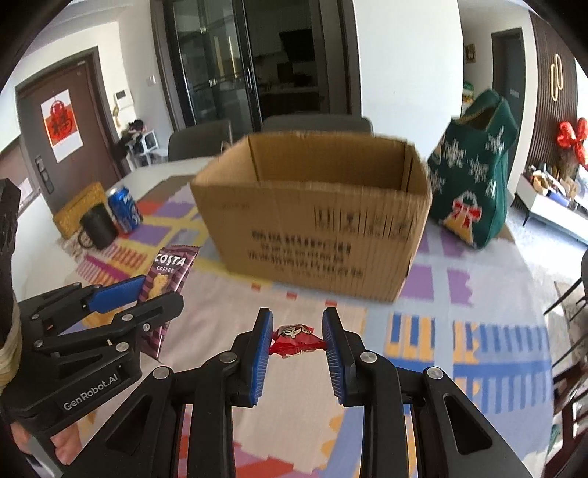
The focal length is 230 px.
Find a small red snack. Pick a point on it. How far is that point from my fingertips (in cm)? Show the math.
Where the fingertips would meet: at (299, 315), depth: about 12.9 cm
Small red snack: at (294, 339), depth: about 10.5 cm
Ahead = object depth - fingertip depth = 10.5 - 12.9 = -2.4 cm
Right of the fingertips: about -0.2 cm
Down from the fingertips: about 0.5 cm
Distance = sqrt(ahead^2 + right^2 + down^2) = sqrt((-2.4)^2 + (-0.2)^2 + 0.5^2) = 2.5 cm
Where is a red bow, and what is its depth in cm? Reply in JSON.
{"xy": [472, 211], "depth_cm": 25.7}
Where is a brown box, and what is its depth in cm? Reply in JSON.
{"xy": [331, 213], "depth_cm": 18.1}
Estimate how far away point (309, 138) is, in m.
0.28
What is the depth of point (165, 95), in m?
1.32
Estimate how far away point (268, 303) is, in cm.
27.3
